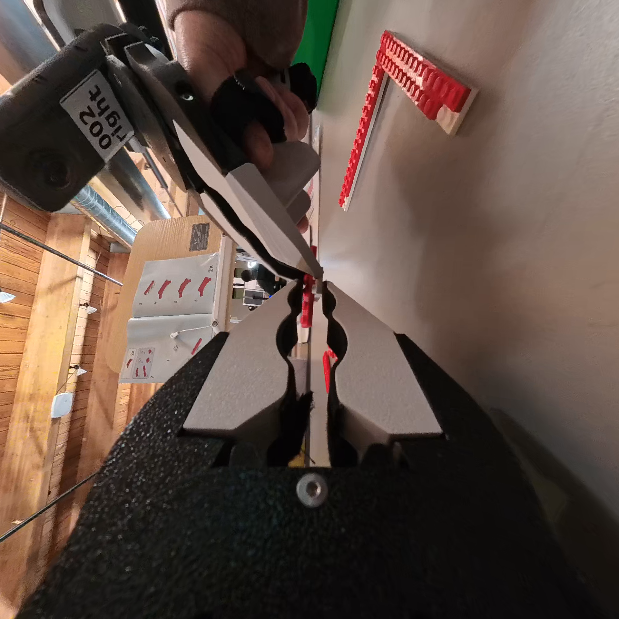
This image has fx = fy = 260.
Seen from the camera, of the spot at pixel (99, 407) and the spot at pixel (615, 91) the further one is the spot at pixel (99, 407).
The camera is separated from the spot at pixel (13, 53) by 1799 millimetres.
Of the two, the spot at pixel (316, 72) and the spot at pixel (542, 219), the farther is the spot at pixel (316, 72).
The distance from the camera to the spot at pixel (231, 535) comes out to 44 millimetres.
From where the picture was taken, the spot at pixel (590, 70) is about 67 millimetres away.
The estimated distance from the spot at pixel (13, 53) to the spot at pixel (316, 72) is 2841 millimetres.
